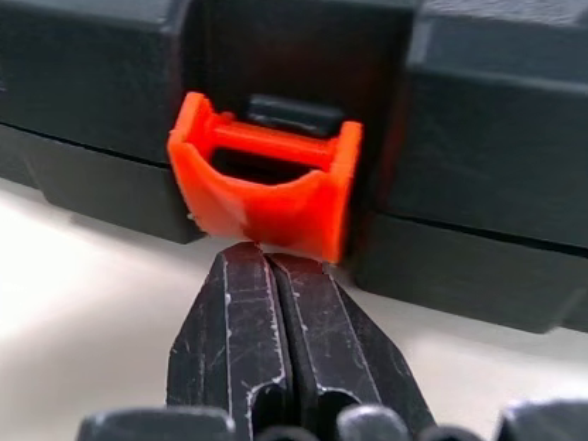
If I'm looking through this camera, how far away is the orange latch near x=267, y=188?
Around 7.9 centimetres.
Report the depth value at pixel x=21, y=36.
Around 9.0 centimetres.
how far away is pixel x=161, y=214 from the camera in this shot
Its depth is about 11.3 centimetres.
How far back from the lens is pixel x=68, y=325?
Its depth is about 10.5 centimetres.
what is distance of pixel x=134, y=231 to the camera
Approximately 12.3 centimetres.
